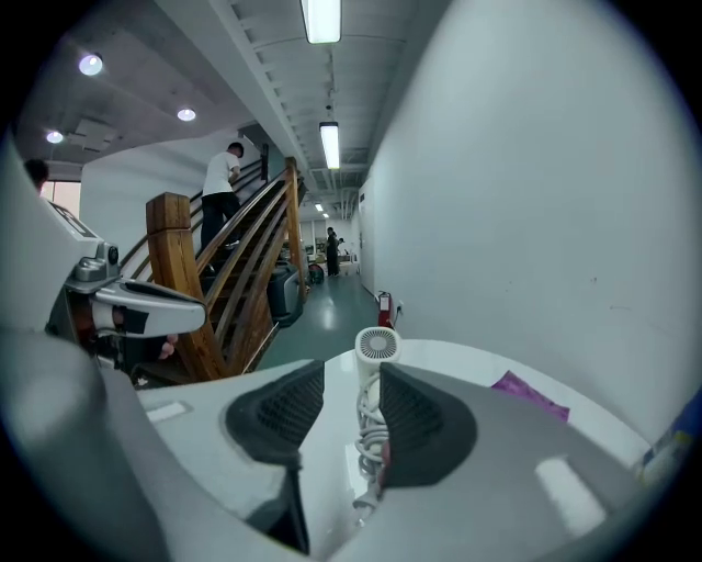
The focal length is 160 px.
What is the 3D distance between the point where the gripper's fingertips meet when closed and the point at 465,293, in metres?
0.747

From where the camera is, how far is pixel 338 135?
67.60 inches

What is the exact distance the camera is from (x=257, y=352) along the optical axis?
1.458 meters

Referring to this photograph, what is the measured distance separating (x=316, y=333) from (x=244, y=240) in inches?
54.10

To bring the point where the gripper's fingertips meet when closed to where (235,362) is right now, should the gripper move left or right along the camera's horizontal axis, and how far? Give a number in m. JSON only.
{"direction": "left", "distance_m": 0.967}

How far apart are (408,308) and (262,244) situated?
5.044ft

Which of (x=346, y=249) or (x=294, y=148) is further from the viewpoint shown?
(x=346, y=249)

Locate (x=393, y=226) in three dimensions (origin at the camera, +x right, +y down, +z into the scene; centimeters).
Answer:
(43.7, -55.6, 168.1)

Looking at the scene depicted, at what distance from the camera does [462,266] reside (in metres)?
0.666

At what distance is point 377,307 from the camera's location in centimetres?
270.2

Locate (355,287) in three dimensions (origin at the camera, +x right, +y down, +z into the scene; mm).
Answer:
(92, 195, 3941)

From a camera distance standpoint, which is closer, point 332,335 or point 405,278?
point 405,278

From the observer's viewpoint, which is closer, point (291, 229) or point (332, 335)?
point (332, 335)

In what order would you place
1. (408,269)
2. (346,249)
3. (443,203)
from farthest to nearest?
(346,249) → (408,269) → (443,203)

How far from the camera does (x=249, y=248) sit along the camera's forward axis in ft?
6.648

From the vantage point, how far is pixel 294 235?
264.8 centimetres

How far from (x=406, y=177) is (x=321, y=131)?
1301 millimetres

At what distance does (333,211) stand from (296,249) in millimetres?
3135

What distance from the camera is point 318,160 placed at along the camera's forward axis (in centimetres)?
311.1

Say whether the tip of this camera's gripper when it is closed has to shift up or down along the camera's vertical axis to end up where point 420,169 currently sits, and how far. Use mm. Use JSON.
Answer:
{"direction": "up", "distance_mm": 804}

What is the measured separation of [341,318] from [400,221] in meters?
1.583

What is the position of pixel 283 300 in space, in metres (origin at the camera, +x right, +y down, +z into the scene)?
(-0.908, 0.282, 2.081)

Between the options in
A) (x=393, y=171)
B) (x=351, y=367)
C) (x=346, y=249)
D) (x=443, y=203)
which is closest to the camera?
(x=351, y=367)

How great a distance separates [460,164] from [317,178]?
433.7 cm

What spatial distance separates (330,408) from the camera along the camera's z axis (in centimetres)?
26.3

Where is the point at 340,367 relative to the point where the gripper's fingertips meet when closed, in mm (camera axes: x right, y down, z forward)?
(-20, 153, 252)

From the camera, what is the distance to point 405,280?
1.426 meters
